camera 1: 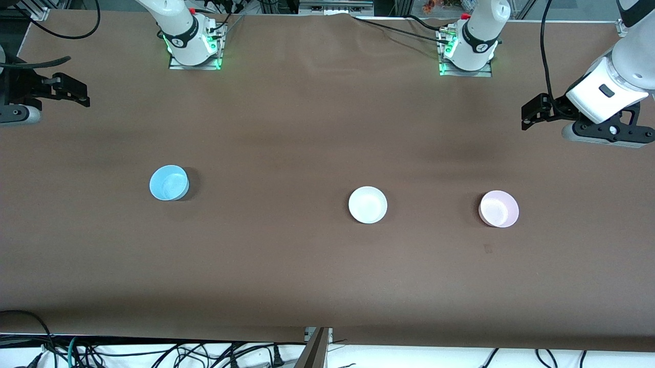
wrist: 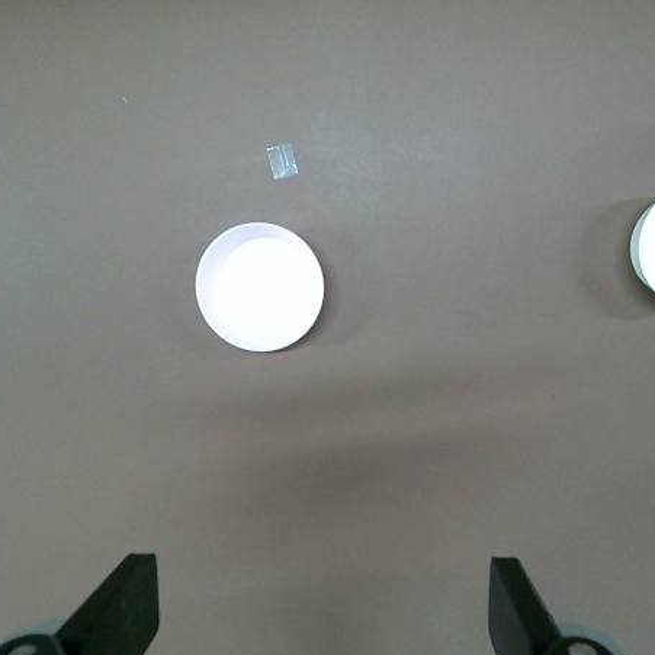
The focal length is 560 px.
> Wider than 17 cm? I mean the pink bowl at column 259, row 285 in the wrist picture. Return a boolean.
False
